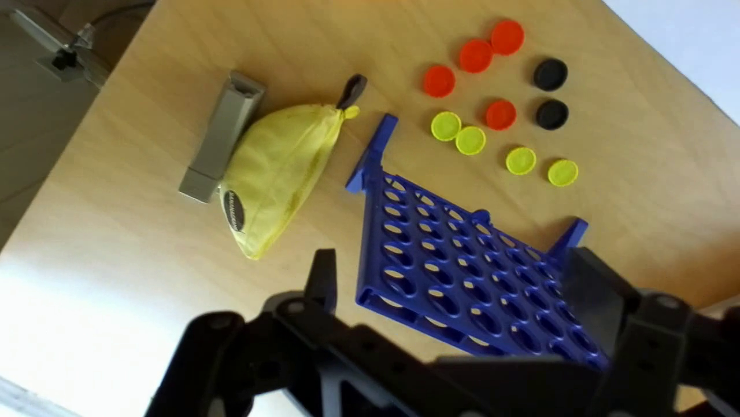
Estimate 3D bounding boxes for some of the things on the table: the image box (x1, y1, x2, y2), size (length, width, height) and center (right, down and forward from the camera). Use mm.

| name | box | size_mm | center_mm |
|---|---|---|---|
| yellow banana pouch | [220, 75, 367, 259] | [238, 88, 49] | [-98, -53, 463] |

